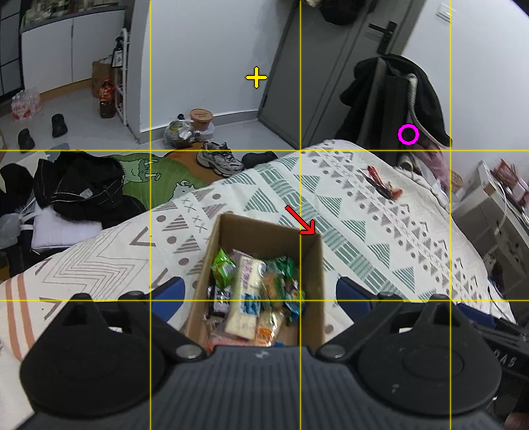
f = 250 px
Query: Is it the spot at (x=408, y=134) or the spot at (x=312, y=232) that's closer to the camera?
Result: the spot at (x=312, y=232)
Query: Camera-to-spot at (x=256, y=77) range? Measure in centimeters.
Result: approx. 148 centimeters
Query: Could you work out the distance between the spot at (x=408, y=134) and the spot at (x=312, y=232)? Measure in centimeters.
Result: approx. 88 centimeters
